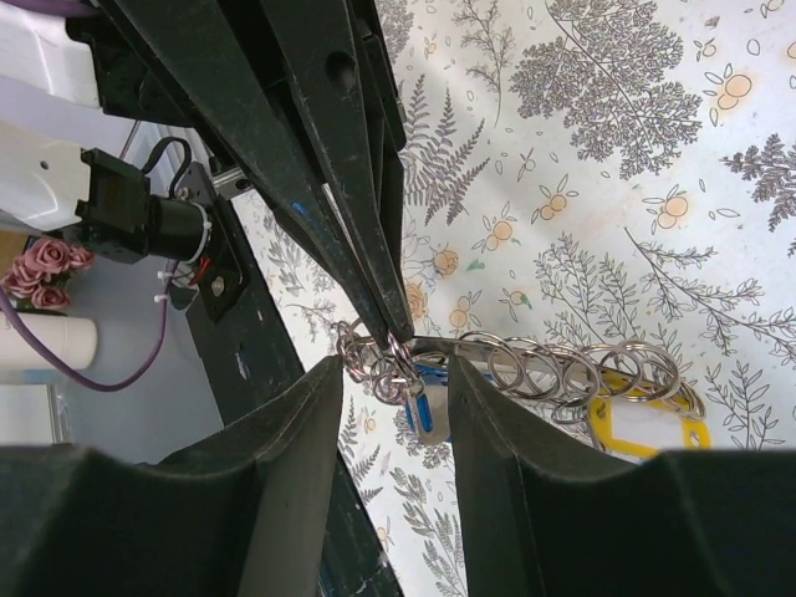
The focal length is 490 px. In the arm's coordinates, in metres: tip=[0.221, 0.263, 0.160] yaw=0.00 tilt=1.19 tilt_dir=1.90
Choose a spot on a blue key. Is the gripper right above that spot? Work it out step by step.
Blue key: at (422, 403)
Spot straight below the gripper: (428, 369)
Offset right in the image ≈ -0.009 m
Offset up in the image ≈ -0.011 m
Image right, in the arm's axes = (cos(yaw), sin(yaw)) = (cos(0.00), sin(0.00)) = (1.000, 0.000)
Image up, in the arm's axes = (-sin(yaw), cos(yaw)) = (0.000, 1.000)
Move = offset right × image right + offset up × image up = -0.009 × (1.000, 0.000) + (-0.011) × (0.000, 1.000) = (-0.009, -0.011) m
New position = tip + move = (0.221, 0.263) + (-0.009, -0.011) = (0.212, 0.252) m
Distance to move = √((-0.009)² + (-0.011)²) = 0.014 m
Lined up (within 0.02 m)? 0.014 < 0.02, so yes
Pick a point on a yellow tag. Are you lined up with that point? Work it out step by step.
Yellow tag: at (634, 427)
Spot straight below the gripper: (428, 369)
Offset right in the image ≈ 0.029 m
Offset up in the image ≈ -0.023 m
Image right, in the arm's axes = (cos(yaw), sin(yaw)) = (cos(0.00), sin(0.00)) = (1.000, 0.000)
Image up, in the arm's axes = (-sin(yaw), cos(yaw)) = (0.000, 1.000)
Move = offset right × image right + offset up × image up = 0.029 × (1.000, 0.000) + (-0.023) × (0.000, 1.000) = (0.029, -0.023) m
New position = tip + move = (0.221, 0.263) + (0.029, -0.023) = (0.250, 0.240) m
Distance to move = √(0.029² + (-0.023)²) = 0.037 m
Lined up (within 0.02 m)? 0.037 ≥ 0.02, so no
